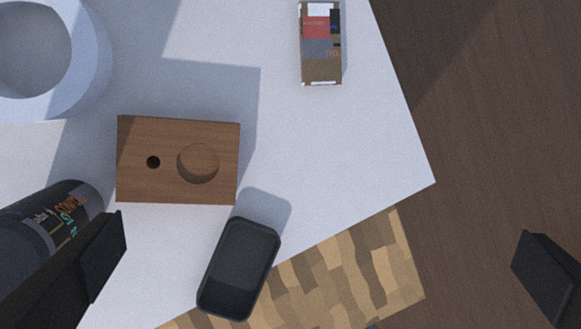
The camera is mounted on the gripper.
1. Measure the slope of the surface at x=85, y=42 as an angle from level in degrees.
0
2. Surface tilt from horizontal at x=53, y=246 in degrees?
90
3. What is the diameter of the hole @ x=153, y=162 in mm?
11
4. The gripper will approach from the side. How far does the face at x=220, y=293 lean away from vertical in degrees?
90
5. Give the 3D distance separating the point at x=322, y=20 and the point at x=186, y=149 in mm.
169
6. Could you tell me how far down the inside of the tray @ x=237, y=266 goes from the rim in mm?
13
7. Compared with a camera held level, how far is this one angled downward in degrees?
76
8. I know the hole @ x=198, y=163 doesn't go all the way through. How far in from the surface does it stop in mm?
4
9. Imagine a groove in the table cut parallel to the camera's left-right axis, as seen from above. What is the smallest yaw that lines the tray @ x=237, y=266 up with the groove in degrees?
66
